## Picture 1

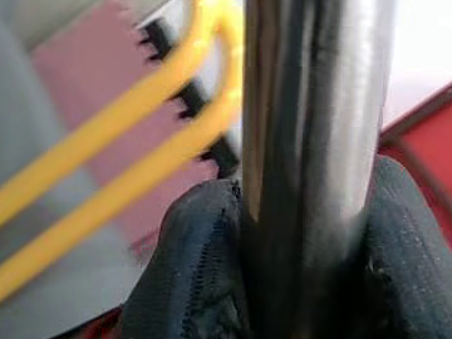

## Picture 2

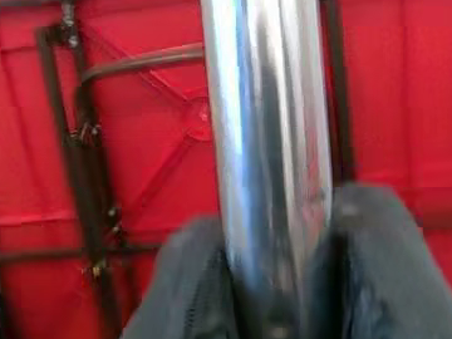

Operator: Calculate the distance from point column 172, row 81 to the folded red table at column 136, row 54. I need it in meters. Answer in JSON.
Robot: {"estimate_m": 0.069}
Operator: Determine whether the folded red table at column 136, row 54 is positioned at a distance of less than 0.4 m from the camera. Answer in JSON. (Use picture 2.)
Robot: {"estimate": false}
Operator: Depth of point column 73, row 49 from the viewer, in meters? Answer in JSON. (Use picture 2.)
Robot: {"estimate_m": 0.777}
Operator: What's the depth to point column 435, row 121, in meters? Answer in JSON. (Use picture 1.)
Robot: {"estimate_m": 0.814}
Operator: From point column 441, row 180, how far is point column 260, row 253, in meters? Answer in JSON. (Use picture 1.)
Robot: {"estimate_m": 0.767}
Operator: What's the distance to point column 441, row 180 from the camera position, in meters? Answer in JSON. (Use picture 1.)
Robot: {"estimate_m": 0.765}
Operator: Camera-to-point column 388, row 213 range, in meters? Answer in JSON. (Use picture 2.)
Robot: {"estimate_m": 0.075}
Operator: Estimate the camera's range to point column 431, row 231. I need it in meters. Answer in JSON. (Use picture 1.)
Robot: {"estimate_m": 0.068}
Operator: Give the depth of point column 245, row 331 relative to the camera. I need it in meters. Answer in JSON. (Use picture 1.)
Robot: {"estimate_m": 0.066}
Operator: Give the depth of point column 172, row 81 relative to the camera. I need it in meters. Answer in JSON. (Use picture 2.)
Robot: {"estimate_m": 0.773}
